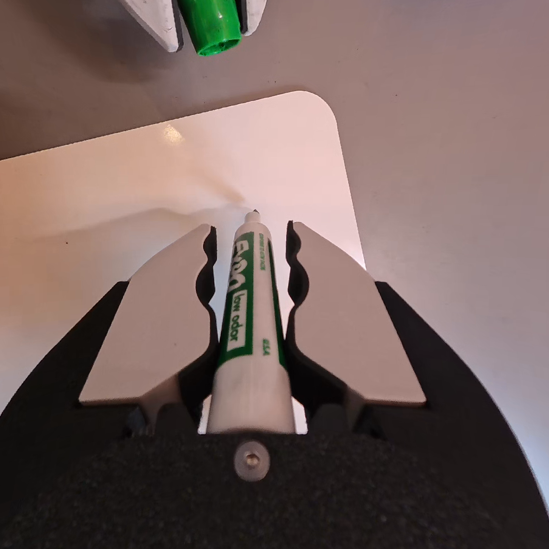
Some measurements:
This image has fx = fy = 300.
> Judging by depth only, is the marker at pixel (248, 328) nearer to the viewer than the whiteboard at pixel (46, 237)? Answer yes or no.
yes
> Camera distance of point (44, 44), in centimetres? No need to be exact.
Point (44, 44) sits about 13 centimetres away.
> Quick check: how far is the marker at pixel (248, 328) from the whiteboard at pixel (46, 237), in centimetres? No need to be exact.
~13 centimetres
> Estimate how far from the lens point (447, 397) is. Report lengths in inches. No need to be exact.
3 inches.
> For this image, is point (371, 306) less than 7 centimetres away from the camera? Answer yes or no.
no
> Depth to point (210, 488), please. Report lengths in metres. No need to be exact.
Looks like 0.05 metres.
